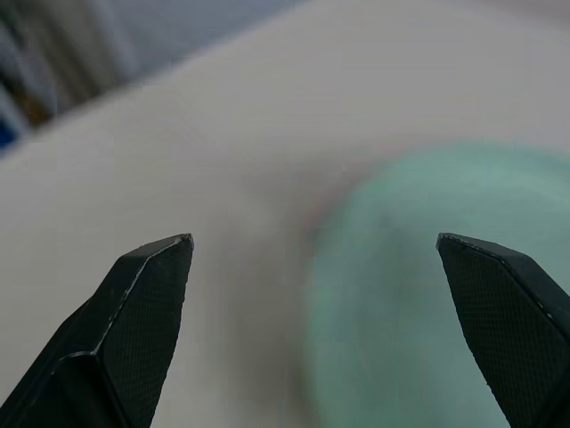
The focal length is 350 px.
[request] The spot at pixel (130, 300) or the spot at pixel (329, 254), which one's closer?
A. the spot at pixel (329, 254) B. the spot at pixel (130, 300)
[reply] B
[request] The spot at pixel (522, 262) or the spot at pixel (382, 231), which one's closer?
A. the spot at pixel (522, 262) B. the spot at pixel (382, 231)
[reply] A
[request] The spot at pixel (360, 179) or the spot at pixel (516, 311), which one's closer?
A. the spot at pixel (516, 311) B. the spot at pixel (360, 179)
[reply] A
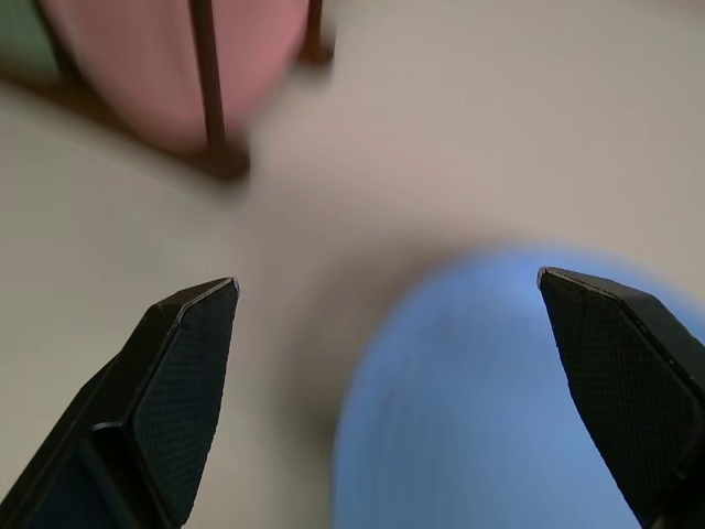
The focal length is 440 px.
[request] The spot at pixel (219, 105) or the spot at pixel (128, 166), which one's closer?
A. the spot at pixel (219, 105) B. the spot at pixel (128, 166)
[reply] A
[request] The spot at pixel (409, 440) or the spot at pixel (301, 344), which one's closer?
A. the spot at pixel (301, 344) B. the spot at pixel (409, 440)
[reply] B
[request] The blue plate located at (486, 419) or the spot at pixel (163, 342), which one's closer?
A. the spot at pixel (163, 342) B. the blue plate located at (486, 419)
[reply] A
